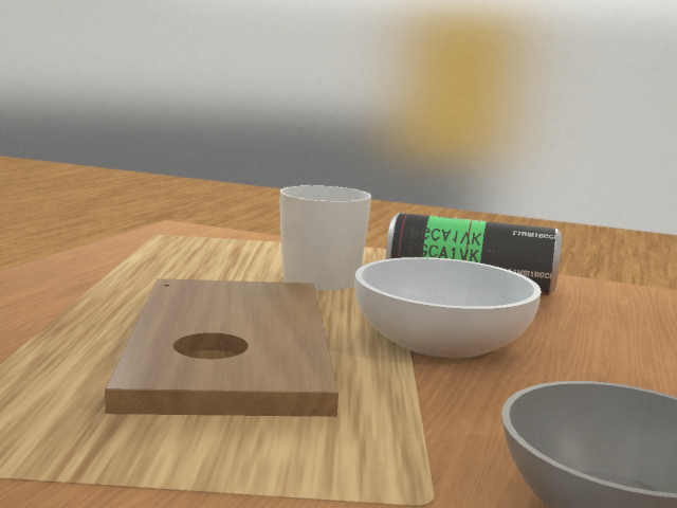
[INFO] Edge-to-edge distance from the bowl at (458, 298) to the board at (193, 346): 2.5 centimeters
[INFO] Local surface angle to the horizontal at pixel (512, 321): 81°
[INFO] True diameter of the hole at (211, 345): 4.2 centimeters
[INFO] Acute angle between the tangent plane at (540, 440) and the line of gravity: 33°
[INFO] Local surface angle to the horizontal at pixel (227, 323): 0°
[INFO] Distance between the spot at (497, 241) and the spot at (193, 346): 26.5 centimeters
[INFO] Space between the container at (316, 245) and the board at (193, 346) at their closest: 2.5 centimeters
